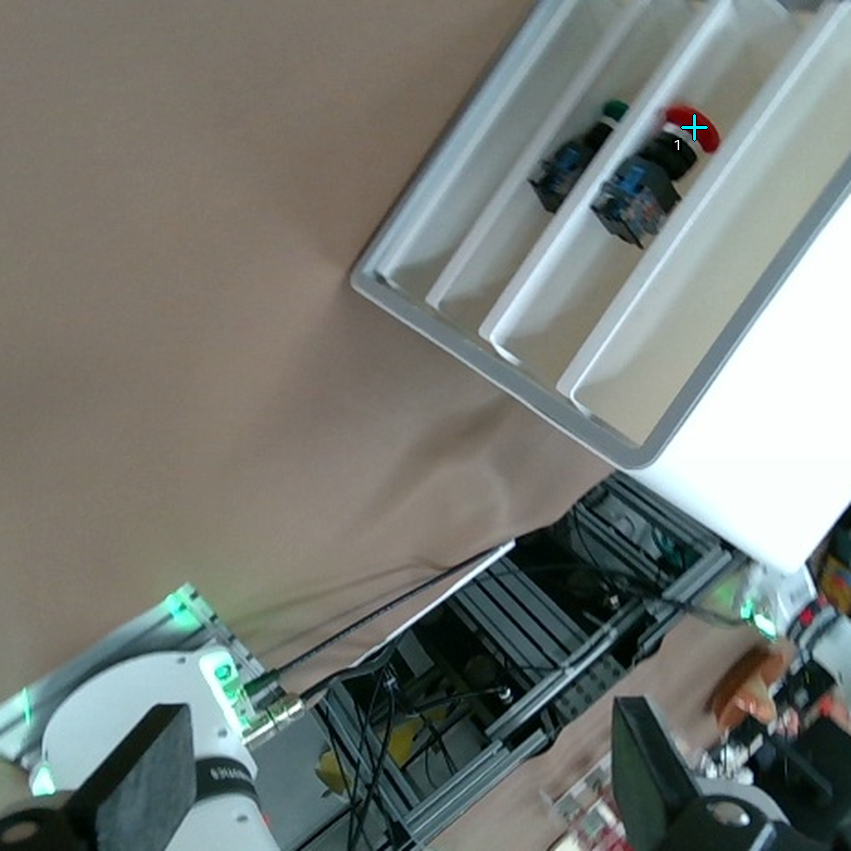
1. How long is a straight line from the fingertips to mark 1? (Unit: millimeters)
377
